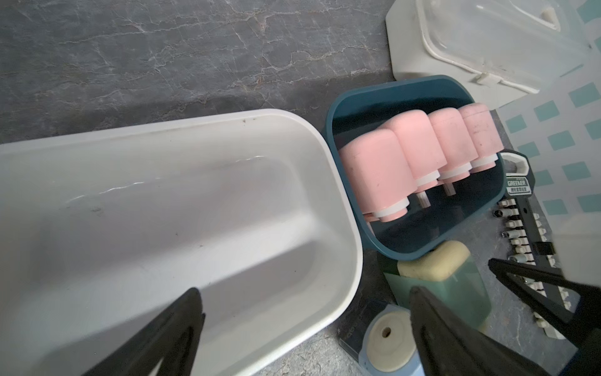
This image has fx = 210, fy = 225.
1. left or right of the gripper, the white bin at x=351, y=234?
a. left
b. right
b
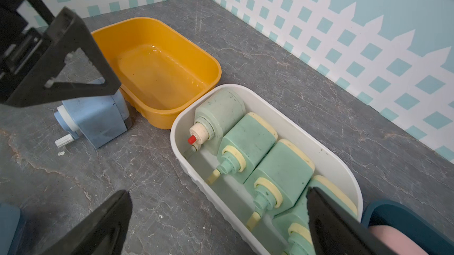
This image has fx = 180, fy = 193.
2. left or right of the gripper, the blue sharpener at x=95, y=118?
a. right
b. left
b
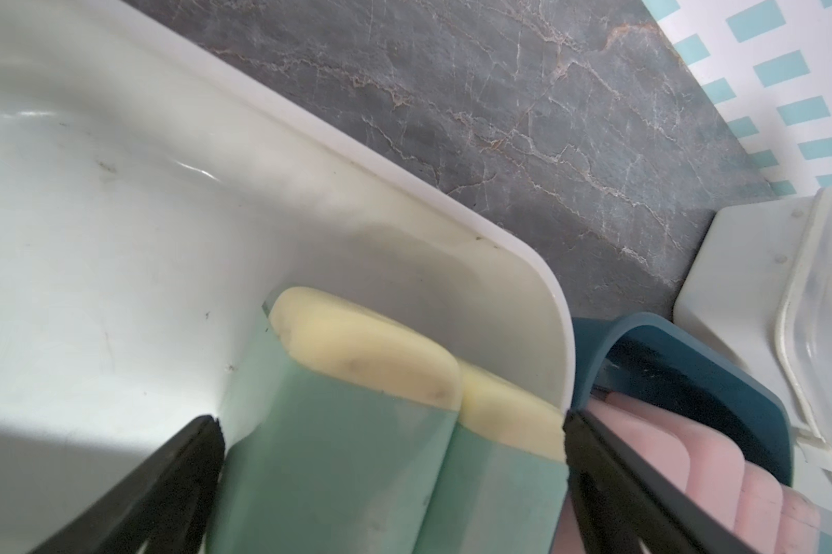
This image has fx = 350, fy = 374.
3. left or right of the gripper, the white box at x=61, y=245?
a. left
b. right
a
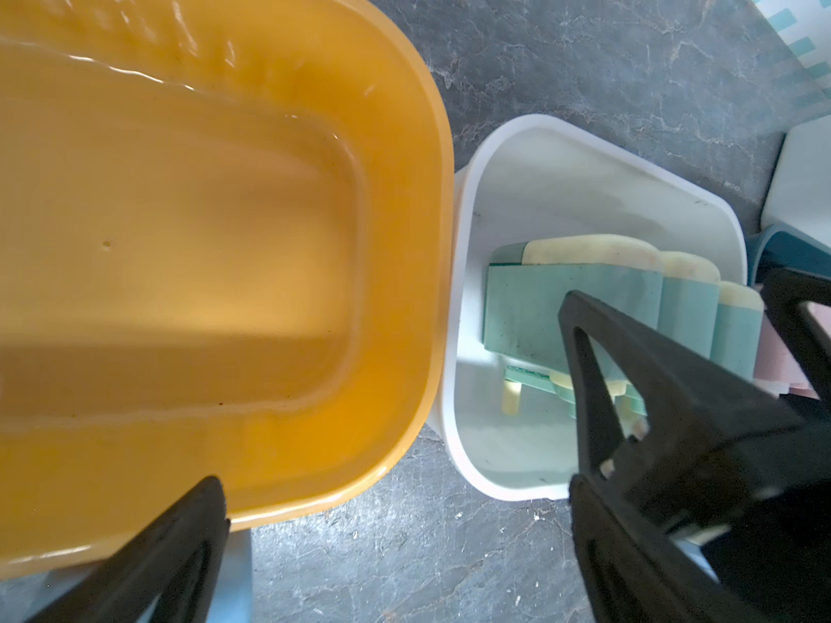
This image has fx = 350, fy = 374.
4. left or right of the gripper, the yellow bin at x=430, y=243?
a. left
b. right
b
